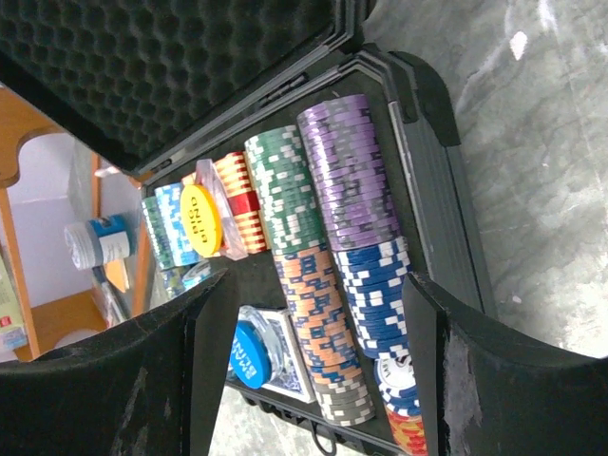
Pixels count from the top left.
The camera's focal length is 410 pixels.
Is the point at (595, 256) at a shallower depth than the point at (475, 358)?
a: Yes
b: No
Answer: b
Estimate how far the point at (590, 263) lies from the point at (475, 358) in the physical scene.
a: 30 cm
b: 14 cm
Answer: b
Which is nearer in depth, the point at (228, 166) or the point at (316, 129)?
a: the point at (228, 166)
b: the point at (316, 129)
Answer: b
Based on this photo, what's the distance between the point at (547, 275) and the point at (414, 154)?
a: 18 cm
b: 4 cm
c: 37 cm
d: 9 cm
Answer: d
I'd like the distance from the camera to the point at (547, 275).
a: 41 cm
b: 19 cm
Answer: b
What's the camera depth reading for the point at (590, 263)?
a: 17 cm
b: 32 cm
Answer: a
